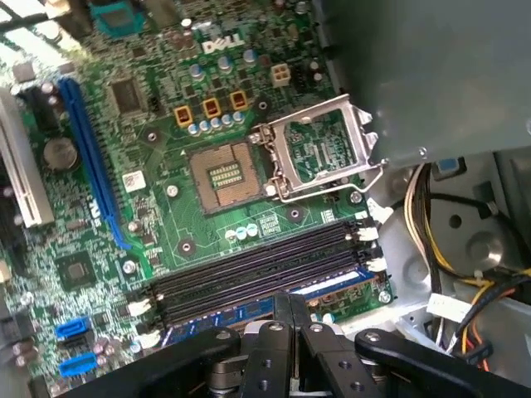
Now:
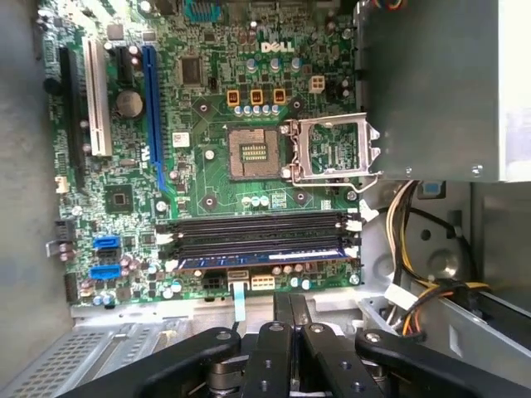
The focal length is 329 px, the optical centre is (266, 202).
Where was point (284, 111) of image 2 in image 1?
[249, 117]
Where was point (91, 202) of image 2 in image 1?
[43, 283]
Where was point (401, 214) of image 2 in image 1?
[420, 204]
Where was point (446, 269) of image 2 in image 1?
[490, 256]
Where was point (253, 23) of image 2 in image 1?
[186, 22]
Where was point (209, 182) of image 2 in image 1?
[180, 224]
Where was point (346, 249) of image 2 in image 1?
[366, 265]
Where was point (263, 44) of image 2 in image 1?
[205, 44]
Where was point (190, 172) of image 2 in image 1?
[154, 218]
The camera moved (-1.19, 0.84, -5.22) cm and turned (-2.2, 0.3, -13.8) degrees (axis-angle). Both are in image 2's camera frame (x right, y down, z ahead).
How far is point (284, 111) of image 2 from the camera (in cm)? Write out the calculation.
Match in image 1: (249, 117)
Lens distortion: small
With the camera's turn undone = (249, 117) rotated by (2.2, -0.3, 13.8) degrees = (270, 102)
Parallax in x = 270 - 284 = -14 px
Pixels from centre = 270 - 266 = 4 px
Depth = (focal length × move right - pixels from centre × move ahead) / parallax = (329 × (-1.19) - 4 × (-5.22)) / (-14) = (-391.51 - (-20.88)) / (-14) = -370.63 / (-14) = 26.5 cm
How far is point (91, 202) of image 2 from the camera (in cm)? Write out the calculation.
Match in image 1: (43, 283)
Lens distortion: small
With the camera's turn undone = (43, 283) rotated by (2.2, -0.3, 13.8) degrees = (30, 215)
Parallax in x = 30 - 91 = -61 px
Pixels from centre = 30 - 266 = -236 px
Depth = (focal length × move right - pixels from centre × move ahead) / parallax = (329 × (-1.19) - (-236) × (-5.22)) / (-61) = (-391.51 - 1231.92) / (-61) = -1623.43 / (-61) = 26.6 cm
